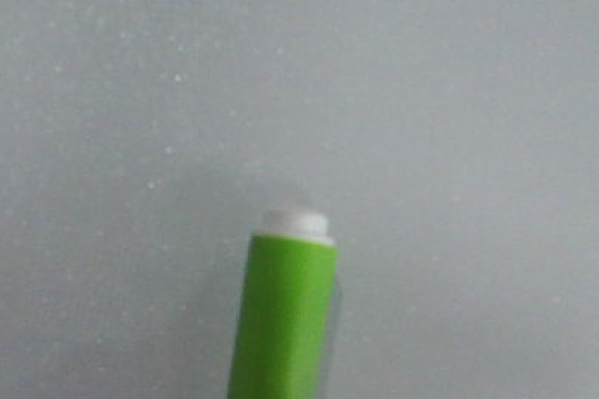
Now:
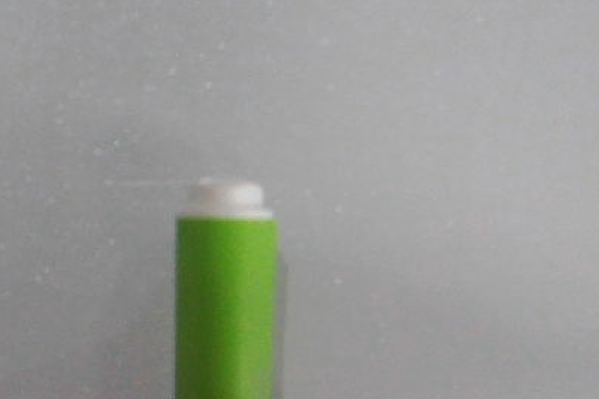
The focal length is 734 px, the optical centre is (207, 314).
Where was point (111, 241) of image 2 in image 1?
[125, 277]
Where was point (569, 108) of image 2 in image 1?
[518, 153]
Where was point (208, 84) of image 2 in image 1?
[206, 141]
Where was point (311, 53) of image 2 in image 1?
[293, 113]
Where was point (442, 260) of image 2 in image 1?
[415, 287]
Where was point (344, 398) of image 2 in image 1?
out of view
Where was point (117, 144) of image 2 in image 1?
[129, 194]
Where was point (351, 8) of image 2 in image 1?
[326, 74]
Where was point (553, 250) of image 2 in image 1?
[511, 275]
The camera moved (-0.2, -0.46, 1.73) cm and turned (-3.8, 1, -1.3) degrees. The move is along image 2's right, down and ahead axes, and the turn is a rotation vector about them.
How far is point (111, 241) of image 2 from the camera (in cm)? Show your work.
Match in image 1: (125, 277)
Lens distortion: small
With the camera's turn undone = (125, 277) rotated by (3.8, -1, 1.3) degrees = (113, 226)
Parallax in y = 226 - 241 = -15 px
Pixels from centre = 226 - 314 = -88 px
Depth = (focal length * move down - pixels from centre * move ahead) / parallax = (734 * (-0.46) - (-88) * 1.73) / (-15) = (-337.64 - (-152.24)) / (-15) = -185.4 / (-15) = 12.4 cm
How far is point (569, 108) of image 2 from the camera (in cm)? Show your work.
Match in image 1: (518, 153)
Lens distortion: small
With the camera's turn undone = (518, 153) rotated by (3.8, -1, 1.3) degrees = (512, 110)
Parallax in x = 512 - 569 = -57 px
Pixels from centre = 512 - 207 = 305 px
Depth = (focal length * move right - pixels from centre * move ahead) / parallax = (734 * (-0.2) - 305 * 1.73) / (-57) = (-146.8 - 527.65) / (-57) = -674.45 / (-57) = 11.8 cm
